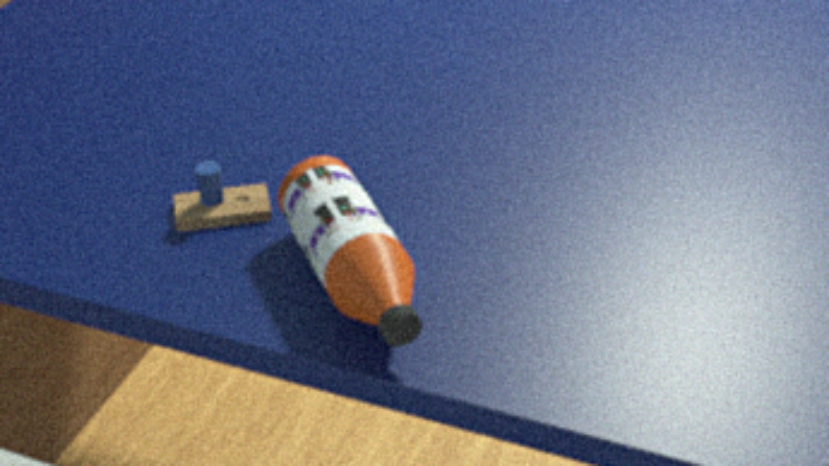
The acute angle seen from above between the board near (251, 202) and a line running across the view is 12°.
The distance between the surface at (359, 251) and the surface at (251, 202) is 188 millimeters.
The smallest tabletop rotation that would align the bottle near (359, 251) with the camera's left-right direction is 67°.
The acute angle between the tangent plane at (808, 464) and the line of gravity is 90°.
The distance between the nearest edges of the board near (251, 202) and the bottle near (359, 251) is 24 millimeters.
